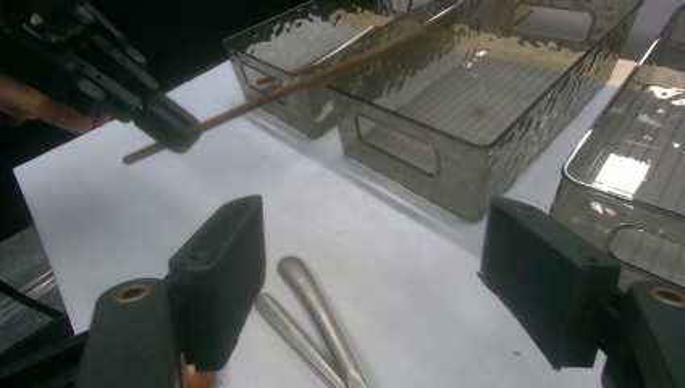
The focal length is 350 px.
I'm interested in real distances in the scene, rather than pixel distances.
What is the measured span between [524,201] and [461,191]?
0.06 m

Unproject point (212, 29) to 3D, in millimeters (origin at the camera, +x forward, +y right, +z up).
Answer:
(745, -276, 354)

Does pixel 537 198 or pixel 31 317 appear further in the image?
pixel 31 317

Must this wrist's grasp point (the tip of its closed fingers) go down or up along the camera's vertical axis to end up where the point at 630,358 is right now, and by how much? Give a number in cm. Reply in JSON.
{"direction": "down", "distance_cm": 2.0}

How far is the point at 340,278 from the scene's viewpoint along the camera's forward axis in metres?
0.26

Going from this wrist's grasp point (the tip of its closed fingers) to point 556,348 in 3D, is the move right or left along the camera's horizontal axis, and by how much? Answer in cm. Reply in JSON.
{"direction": "right", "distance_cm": 3.6}

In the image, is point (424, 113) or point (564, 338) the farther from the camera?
point (424, 113)

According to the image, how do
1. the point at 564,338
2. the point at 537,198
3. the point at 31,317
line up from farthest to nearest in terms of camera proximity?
the point at 31,317, the point at 537,198, the point at 564,338

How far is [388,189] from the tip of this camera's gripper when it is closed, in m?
0.20

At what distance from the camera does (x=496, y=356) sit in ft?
0.67

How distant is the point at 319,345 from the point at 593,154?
0.27 m

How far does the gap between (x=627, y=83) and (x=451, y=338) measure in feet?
0.70

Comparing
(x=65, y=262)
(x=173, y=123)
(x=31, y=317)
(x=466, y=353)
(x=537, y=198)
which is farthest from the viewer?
(x=31, y=317)

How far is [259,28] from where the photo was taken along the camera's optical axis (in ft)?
1.41

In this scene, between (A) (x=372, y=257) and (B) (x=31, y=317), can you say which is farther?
(B) (x=31, y=317)

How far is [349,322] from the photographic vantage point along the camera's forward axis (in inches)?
9.15

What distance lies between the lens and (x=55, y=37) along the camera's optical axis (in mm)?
208

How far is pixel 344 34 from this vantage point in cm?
52.5

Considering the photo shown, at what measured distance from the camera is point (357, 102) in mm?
277

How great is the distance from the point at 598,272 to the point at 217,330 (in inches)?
2.92

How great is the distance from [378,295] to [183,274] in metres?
0.19

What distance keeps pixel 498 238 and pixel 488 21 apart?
41.5 cm

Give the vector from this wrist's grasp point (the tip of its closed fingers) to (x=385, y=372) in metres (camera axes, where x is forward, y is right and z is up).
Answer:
(0.095, 0.017, -0.097)

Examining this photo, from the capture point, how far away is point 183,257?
0.228 ft

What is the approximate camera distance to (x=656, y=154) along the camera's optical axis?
0.931 feet

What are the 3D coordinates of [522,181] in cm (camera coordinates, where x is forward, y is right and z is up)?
(28.8, 15.0, 1.1)

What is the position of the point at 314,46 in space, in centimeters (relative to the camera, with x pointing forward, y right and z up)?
(49.7, -3.9, 21.2)
